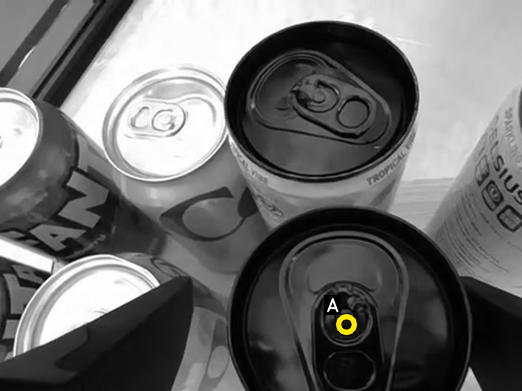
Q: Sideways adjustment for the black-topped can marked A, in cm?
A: 0.4 centimetres to the right.
